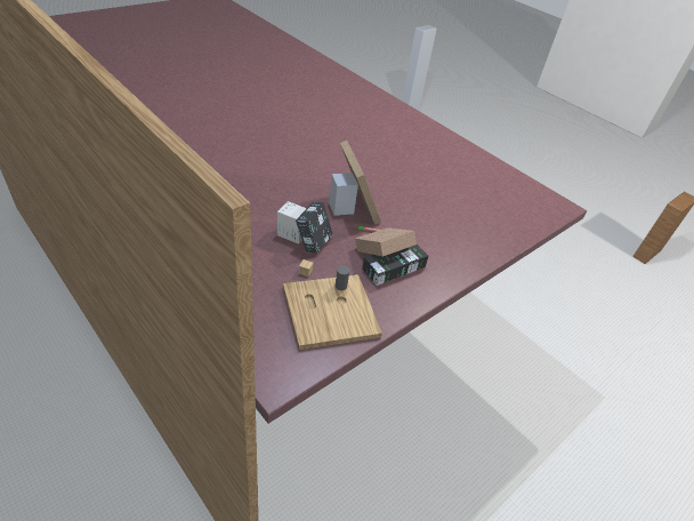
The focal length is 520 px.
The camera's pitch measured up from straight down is 48°.
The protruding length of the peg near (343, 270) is 4.6cm.
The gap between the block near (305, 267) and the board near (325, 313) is 2.2cm.
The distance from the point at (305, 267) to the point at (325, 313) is 12.3cm.
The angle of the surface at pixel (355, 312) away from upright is 90°.
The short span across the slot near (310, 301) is 1.7cm.
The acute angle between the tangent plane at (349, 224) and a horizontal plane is 0°.
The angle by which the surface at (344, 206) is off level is 90°.
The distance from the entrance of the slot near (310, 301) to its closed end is 0.6cm.
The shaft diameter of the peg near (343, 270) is 2.5cm.
